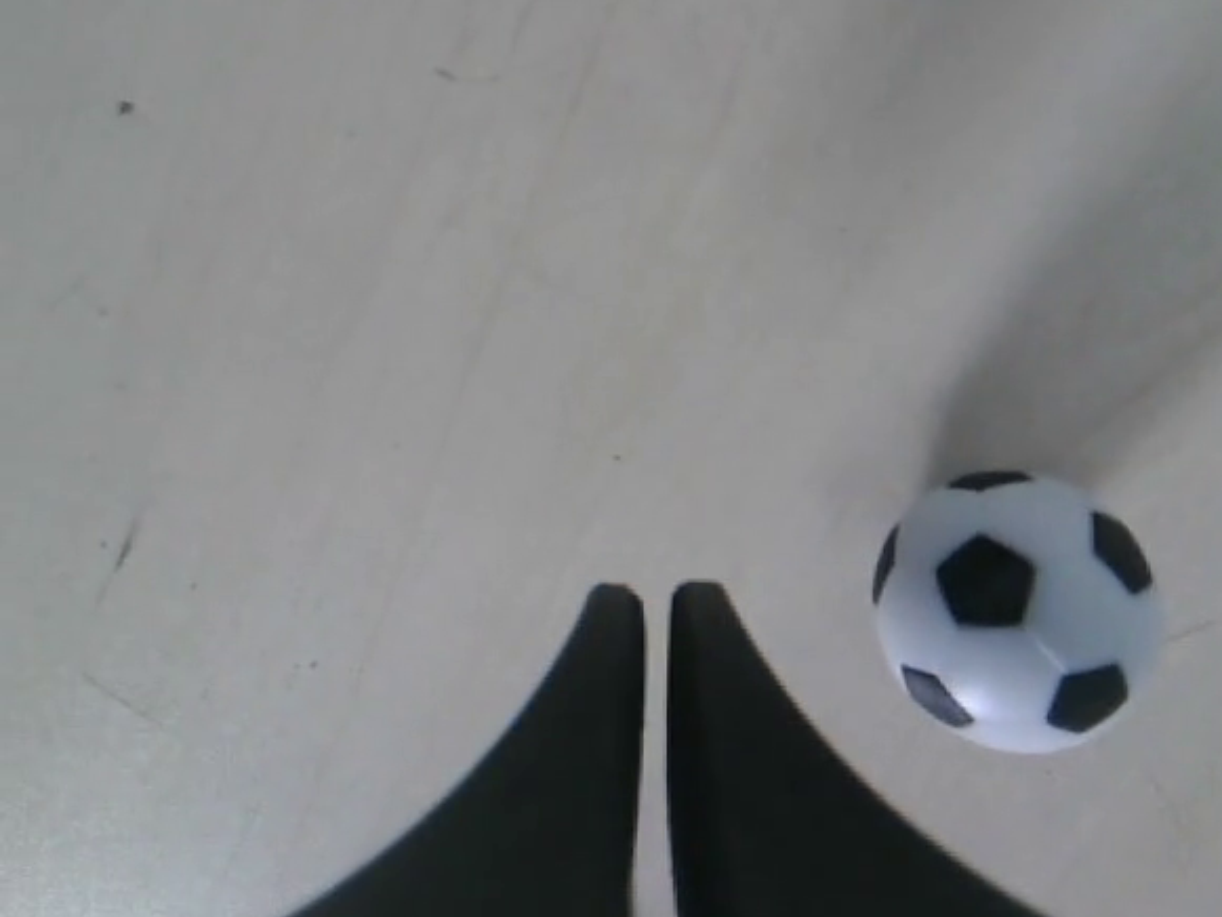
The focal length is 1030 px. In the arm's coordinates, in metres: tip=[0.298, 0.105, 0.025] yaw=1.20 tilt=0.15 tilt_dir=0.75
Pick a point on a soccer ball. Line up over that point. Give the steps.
Soccer ball: at (1021, 621)
Spot straight below the gripper: (636, 530)
Gap right in the image ≈ 0.041 m
Gap up in the image ≈ 0.004 m
Image right, in the arm's axes = (cos(yaw), sin(yaw)) = (cos(1.20), sin(1.20)) = (0.362, 0.932)
Image up, in the arm's axes = (-sin(yaw), cos(yaw)) = (-0.932, 0.362)
Move = gap right * image right + gap up * image up = 0.041 * (0.362, 0.932) + 0.004 * (-0.932, 0.362) = (0.011, 0.040) m
Target = tip + move = (0.298, 0.105) + (0.011, 0.040) = (0.309, 0.145) m
Distance to move = sqrt(0.011^2 + 0.040^2) = 0.041 m
Lined up already (within 0.02 m)? 0.041 >= 0.02, so no
